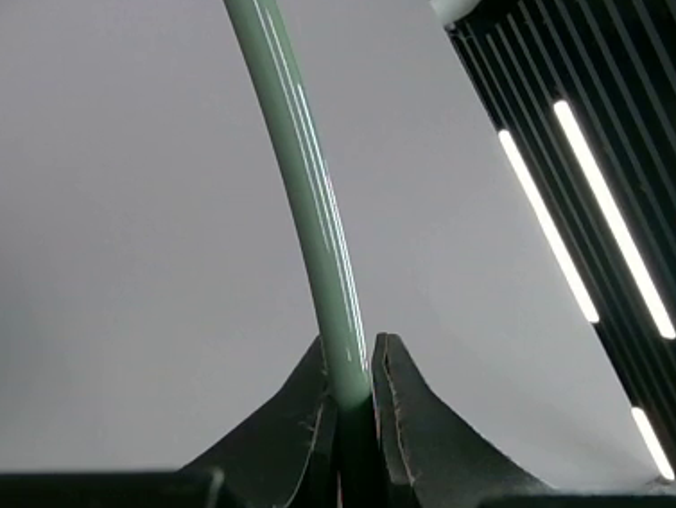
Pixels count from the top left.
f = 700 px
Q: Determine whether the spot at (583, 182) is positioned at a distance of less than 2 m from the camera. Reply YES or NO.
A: NO
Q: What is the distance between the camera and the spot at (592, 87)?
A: 2.740 m
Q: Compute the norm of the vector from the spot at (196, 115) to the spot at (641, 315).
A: 2.787 m
